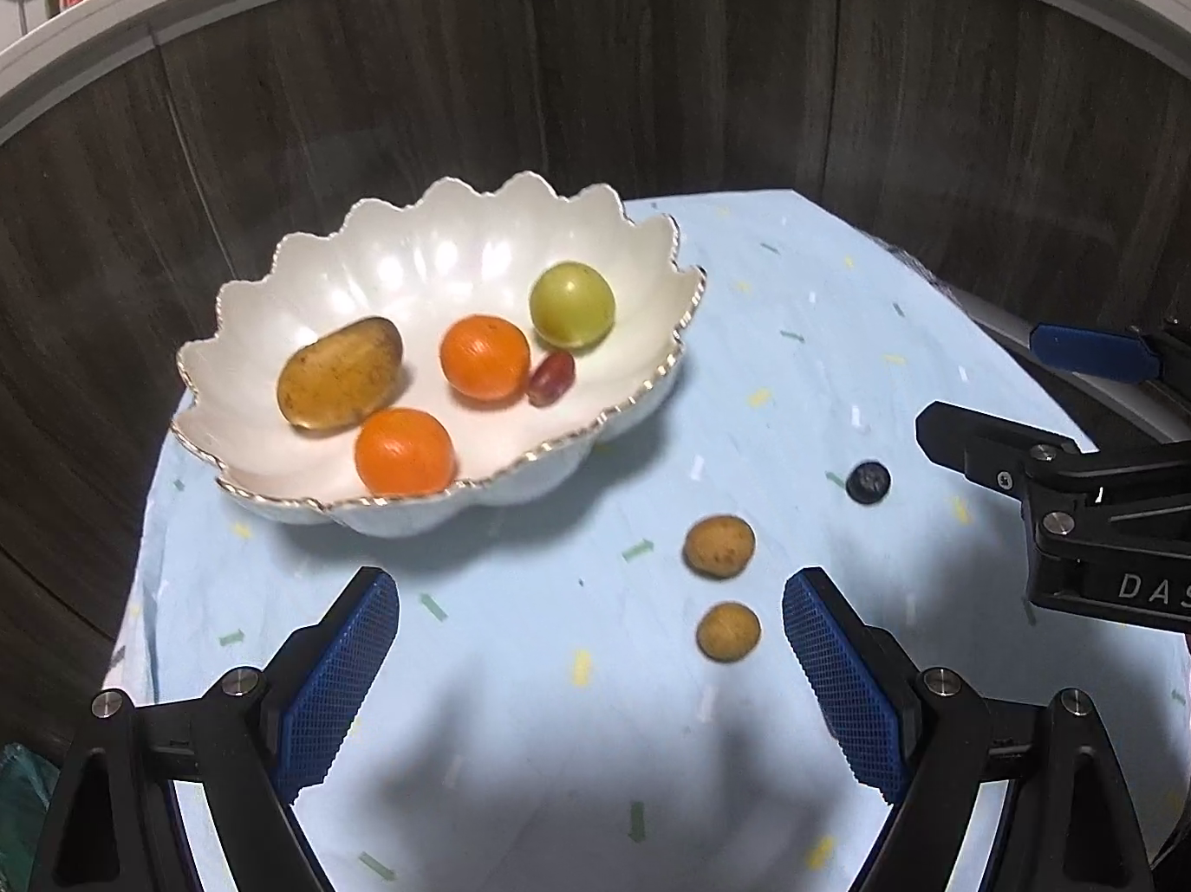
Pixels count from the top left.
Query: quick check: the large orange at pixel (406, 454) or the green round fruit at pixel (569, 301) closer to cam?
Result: the large orange
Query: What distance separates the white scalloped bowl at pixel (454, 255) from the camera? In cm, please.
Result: about 35.5 cm
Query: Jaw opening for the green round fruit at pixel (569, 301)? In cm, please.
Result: about 4.6 cm
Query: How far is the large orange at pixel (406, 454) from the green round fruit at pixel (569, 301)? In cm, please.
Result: about 12.0 cm
